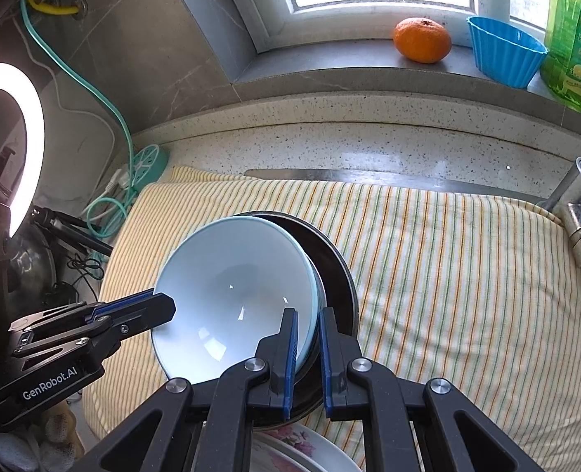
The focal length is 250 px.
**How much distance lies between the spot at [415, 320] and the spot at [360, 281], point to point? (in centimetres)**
5.6 cm.

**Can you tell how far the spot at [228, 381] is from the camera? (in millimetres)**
68 mm.

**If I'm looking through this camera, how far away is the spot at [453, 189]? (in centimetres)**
23.9 cm.

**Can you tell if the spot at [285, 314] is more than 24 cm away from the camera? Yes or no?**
No.

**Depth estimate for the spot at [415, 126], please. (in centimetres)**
30.2 cm.

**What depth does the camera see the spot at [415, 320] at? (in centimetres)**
17.2 cm.

